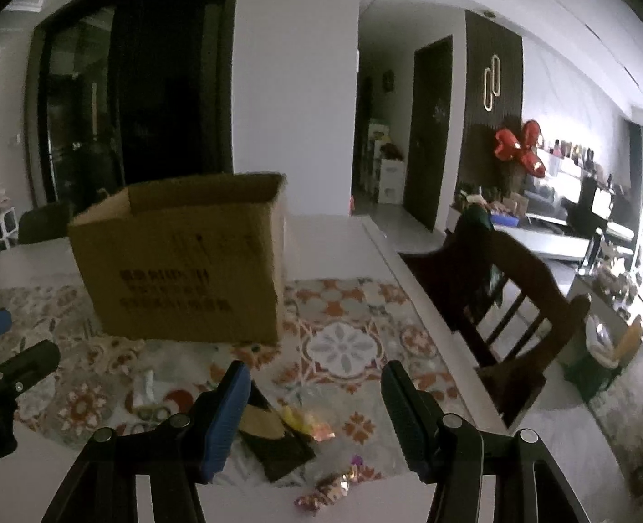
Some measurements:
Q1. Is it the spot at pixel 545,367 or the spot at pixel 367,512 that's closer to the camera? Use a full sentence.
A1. In this photo, of the spot at pixel 545,367 and the spot at pixel 367,512, the one closer to the camera is the spot at pixel 367,512.

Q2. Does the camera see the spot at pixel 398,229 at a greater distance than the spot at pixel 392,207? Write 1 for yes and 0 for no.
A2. 0

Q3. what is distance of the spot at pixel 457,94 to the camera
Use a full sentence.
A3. The camera's distance to the spot at pixel 457,94 comes out to 1.945 metres.

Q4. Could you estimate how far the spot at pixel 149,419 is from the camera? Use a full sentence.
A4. The camera is separated from the spot at pixel 149,419 by 0.183 metres.

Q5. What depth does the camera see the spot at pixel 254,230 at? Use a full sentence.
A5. The distance between the lens and the spot at pixel 254,230 is 0.219 metres.

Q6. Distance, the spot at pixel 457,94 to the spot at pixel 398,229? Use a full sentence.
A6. distance from the spot at pixel 457,94 to the spot at pixel 398,229 is roughly 1.484 metres

